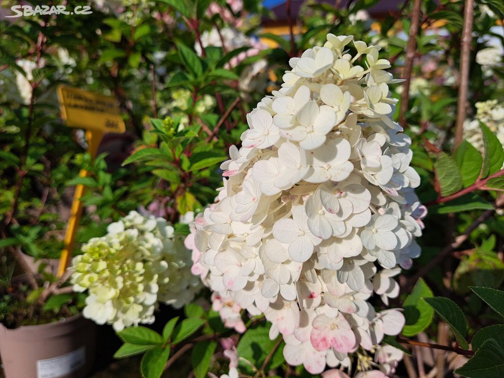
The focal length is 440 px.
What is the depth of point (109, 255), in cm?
42.6
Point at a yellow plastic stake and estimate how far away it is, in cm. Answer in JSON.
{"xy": [95, 128], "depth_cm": 60.7}
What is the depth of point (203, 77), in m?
0.48
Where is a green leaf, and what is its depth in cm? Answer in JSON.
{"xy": [462, 205], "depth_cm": 38.6}
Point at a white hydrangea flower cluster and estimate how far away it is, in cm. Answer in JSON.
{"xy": [133, 271], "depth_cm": 43.1}
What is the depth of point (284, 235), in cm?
29.9
